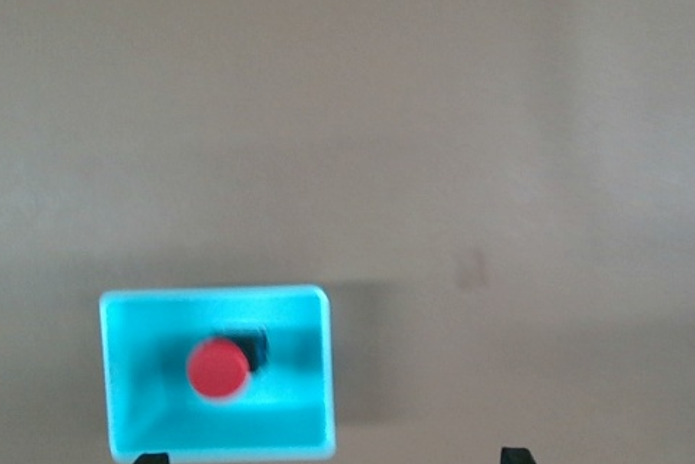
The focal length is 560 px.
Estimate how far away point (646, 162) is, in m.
0.42
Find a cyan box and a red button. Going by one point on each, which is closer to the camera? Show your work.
Cyan box: pixel (281, 415), depth ≈ 41.2 cm
Red button: pixel (217, 368), depth ≈ 34.6 cm
Compare the depths: 34.6 < 41.2
Closer: red button
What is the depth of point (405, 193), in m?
0.42
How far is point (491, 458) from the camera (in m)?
0.43
